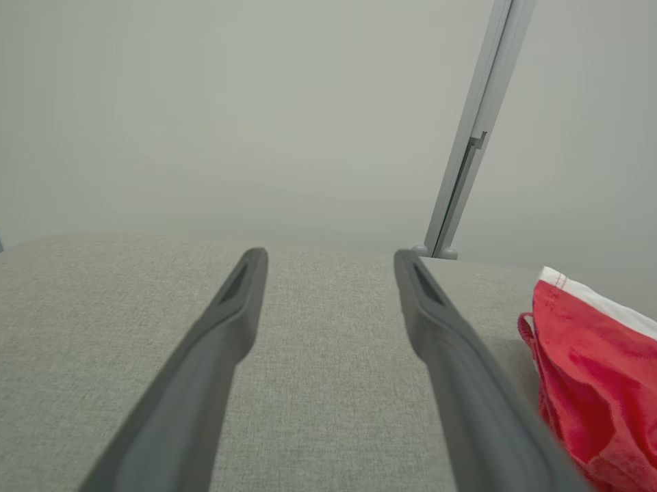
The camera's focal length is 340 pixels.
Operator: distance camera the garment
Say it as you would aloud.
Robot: Twenty-two centimetres.
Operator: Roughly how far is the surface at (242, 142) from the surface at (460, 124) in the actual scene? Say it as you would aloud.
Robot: Forty-three centimetres.
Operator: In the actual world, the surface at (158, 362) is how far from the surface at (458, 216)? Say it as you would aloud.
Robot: Sixty-five centimetres.
